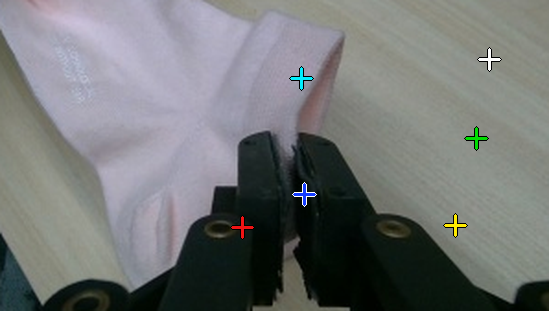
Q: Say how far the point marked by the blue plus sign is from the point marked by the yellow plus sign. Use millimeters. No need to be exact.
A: Roughly 96 millimeters in a straight line.
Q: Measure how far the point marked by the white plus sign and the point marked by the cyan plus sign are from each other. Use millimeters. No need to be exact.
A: roughly 112 millimeters
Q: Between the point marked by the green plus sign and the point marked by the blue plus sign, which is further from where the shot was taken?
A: The point marked by the green plus sign is the more distant one.
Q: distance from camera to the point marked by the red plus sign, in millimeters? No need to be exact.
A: Approximately 70 millimeters.
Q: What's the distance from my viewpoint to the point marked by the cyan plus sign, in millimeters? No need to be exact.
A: 108 millimeters or so.
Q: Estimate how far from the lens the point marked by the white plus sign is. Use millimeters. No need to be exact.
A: That's 177 millimeters.
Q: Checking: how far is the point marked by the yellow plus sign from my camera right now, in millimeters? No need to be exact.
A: Its depth is about 156 millimeters.
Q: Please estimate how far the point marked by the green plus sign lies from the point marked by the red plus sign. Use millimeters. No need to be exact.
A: About 131 millimeters.
